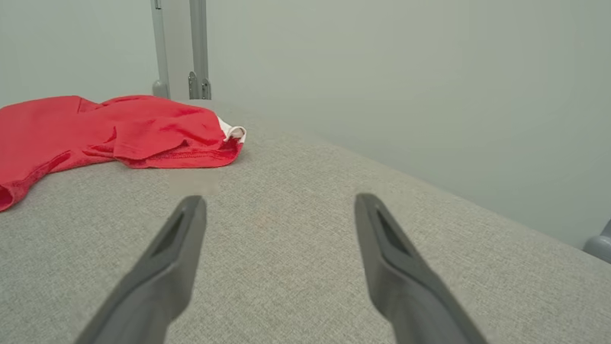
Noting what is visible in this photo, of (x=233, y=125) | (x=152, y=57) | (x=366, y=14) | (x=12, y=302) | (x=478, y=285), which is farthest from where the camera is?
(x=152, y=57)

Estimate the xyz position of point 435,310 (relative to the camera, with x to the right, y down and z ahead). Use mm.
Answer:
(24, 26, 72)

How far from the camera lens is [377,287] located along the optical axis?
85 millimetres

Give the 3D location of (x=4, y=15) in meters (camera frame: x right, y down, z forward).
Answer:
(-0.578, -0.304, 0.658)

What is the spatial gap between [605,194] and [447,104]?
0.817ft

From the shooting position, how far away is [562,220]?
1.955 feet

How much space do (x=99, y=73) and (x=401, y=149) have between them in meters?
0.707

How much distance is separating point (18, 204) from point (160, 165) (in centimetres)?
13.0

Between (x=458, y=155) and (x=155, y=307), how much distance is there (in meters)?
0.660

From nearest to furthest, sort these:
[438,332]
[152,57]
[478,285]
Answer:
1. [438,332]
2. [478,285]
3. [152,57]

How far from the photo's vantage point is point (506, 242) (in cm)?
33.2

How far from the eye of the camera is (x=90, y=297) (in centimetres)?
23.2

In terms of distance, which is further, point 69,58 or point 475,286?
point 69,58

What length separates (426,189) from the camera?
0.403m

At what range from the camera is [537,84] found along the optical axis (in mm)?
559

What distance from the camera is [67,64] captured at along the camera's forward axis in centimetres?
78.5

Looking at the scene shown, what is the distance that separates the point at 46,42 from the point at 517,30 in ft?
2.835

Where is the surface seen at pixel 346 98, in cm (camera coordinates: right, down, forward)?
(8.2, -14.8, 76.6)

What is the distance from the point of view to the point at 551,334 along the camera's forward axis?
243 millimetres

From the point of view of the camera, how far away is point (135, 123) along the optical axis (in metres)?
0.384

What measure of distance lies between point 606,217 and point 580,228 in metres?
0.037

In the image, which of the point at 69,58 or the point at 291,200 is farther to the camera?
the point at 69,58

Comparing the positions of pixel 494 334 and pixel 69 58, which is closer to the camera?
pixel 494 334
